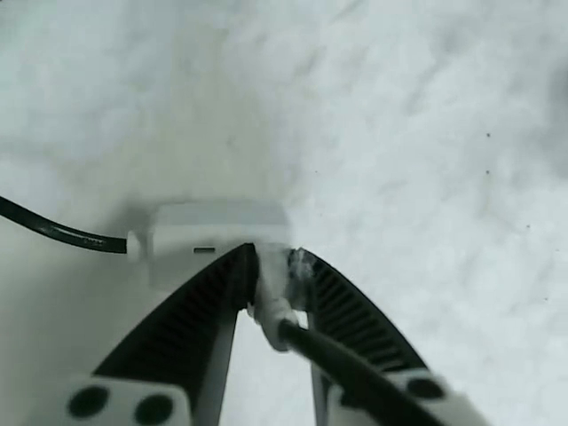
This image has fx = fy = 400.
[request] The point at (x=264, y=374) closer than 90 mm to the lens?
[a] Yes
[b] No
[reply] [b] No
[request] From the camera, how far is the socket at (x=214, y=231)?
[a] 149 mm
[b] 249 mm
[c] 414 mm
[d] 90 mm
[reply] [a] 149 mm
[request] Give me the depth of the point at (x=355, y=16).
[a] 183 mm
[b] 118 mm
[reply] [a] 183 mm
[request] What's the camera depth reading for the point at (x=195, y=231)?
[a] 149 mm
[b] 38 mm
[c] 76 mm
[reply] [a] 149 mm
